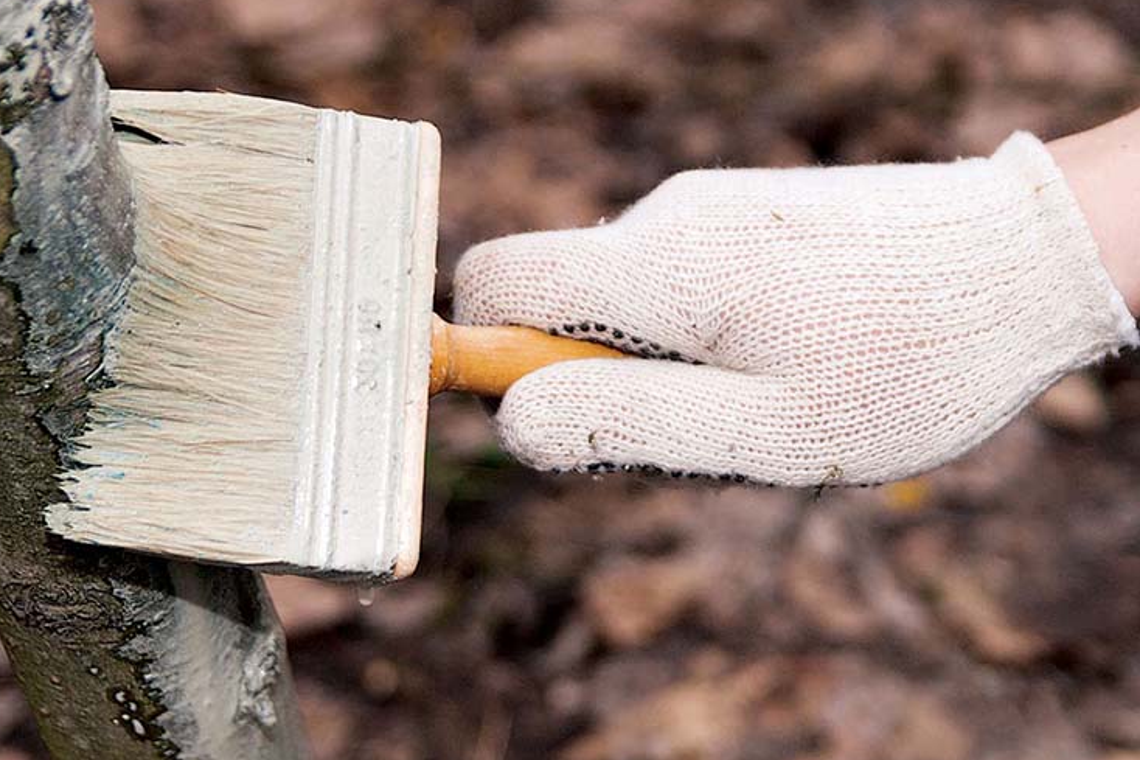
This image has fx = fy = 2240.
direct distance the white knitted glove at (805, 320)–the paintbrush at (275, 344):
15.6 centimeters
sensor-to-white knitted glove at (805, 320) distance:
61.4 centimeters
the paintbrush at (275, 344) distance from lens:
52.9 centimeters
